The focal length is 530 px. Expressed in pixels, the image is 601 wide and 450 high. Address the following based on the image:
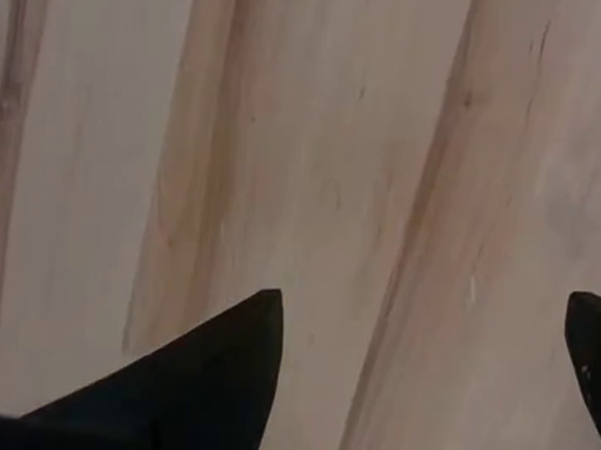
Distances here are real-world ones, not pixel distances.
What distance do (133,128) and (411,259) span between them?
0.365 ft

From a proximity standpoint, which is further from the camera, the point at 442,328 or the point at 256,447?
the point at 442,328

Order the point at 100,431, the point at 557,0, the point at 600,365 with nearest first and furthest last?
the point at 100,431
the point at 600,365
the point at 557,0

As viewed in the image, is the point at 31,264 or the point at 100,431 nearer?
the point at 100,431

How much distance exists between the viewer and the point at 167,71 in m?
0.190

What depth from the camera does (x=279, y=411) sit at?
219 millimetres

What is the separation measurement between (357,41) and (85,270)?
128 mm

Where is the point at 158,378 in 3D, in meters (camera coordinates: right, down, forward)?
(-0.018, 0.020, 0.071)

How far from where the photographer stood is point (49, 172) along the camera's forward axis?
0.647 feet

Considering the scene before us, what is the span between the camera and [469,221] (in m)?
0.202

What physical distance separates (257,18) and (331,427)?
0.161 m

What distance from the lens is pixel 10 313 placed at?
0.683 ft

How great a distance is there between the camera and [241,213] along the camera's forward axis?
0.201 metres

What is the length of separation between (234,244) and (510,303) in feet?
0.372

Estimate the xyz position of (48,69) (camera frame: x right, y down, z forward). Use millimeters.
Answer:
(-82, -51, 190)

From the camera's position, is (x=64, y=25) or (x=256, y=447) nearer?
(x=256, y=447)

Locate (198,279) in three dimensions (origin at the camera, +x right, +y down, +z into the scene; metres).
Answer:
(-0.037, 0.020, 0.206)

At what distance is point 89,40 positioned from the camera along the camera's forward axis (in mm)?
188

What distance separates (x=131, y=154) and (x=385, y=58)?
95 mm

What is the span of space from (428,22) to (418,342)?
0.409 ft

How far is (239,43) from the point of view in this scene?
0.188 m

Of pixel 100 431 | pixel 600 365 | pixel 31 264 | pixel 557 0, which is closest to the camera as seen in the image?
pixel 100 431

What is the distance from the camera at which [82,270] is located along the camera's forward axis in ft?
0.673
